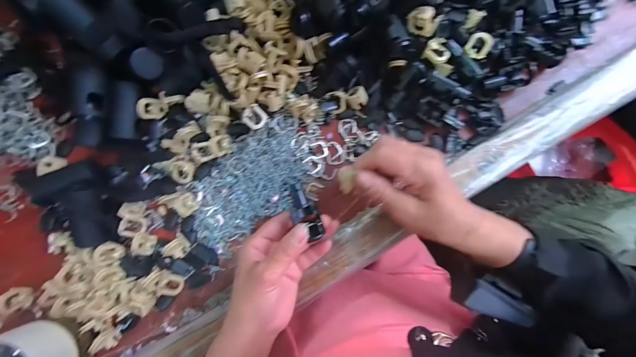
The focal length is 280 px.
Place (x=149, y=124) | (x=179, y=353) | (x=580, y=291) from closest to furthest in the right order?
(x=580, y=291)
(x=179, y=353)
(x=149, y=124)

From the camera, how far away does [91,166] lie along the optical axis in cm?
30.3

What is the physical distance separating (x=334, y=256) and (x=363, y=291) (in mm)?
76

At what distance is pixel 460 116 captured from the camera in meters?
0.32

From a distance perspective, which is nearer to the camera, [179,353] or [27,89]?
[179,353]

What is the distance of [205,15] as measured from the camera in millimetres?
305

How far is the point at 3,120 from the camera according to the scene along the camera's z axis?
30.5 centimetres

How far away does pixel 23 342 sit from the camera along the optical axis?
0.25 metres

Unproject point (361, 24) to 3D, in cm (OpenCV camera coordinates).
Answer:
(4.6, -16.0, 28.8)

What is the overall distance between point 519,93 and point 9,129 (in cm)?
58.8

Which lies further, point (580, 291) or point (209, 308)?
point (209, 308)

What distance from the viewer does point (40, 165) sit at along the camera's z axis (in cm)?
30.9

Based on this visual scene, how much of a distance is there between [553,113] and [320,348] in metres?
0.35

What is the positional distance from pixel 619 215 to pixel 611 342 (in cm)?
16.6

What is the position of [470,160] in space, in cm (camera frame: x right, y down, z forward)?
(16.9, -2.0, 30.7)

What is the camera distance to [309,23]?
0.27 m

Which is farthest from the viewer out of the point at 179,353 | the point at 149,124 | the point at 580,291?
the point at 149,124

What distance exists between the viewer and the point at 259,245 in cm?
25.1

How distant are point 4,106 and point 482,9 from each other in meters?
0.53

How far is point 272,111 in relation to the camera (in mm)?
303

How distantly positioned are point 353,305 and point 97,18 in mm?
376

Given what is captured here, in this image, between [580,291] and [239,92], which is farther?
[239,92]

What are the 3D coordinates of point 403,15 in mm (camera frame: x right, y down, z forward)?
(89, -168, 287)
